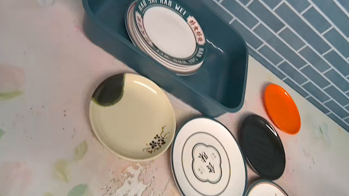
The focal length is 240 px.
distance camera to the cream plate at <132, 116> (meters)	0.421
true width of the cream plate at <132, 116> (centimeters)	15.4
